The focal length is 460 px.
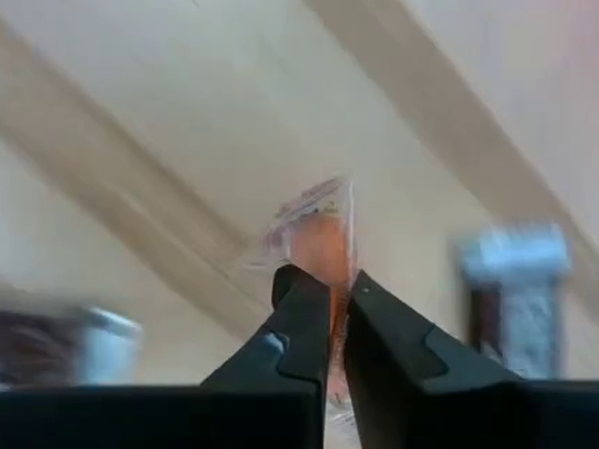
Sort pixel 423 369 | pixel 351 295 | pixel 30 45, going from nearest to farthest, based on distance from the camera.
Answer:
pixel 423 369
pixel 351 295
pixel 30 45

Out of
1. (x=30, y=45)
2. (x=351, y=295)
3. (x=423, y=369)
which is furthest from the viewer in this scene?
(x=30, y=45)

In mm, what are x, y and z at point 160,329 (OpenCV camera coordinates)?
(-41, 31, 133)

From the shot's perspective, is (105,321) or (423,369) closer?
(423,369)

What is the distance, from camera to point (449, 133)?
12.7 centimetres

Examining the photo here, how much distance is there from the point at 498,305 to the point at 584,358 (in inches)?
1.58

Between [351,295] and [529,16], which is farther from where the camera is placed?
[529,16]

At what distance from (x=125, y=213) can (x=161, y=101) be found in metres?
0.032

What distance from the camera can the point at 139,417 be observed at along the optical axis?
1.36 inches

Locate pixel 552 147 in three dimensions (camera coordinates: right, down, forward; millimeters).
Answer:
(72, -22, 130)

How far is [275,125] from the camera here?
0.122 m

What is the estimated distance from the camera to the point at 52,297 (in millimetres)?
129

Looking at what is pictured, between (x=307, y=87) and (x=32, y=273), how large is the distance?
92 millimetres

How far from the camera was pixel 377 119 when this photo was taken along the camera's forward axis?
124mm

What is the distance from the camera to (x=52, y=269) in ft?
0.416

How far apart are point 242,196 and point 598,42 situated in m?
0.107

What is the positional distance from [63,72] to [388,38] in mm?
85

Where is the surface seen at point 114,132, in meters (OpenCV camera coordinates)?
(-0.049, -0.024, 0.120)

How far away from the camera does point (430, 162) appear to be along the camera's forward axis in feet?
0.420

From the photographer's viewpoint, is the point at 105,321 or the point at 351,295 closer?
the point at 351,295

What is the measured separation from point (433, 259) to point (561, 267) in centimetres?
4.0

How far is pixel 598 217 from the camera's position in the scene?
13.6cm

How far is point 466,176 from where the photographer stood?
130mm
